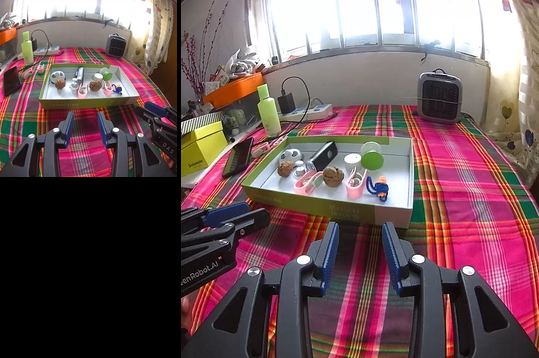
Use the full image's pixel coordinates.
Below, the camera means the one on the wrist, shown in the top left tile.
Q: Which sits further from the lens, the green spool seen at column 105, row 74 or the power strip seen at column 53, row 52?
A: power strip
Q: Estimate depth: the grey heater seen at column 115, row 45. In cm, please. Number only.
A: 41.1
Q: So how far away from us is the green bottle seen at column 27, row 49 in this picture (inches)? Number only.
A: 9.9
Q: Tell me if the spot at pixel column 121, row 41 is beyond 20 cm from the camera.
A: yes
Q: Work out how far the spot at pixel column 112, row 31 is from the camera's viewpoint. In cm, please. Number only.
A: 55.5
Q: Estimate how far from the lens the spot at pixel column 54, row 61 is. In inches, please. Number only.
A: 12.7
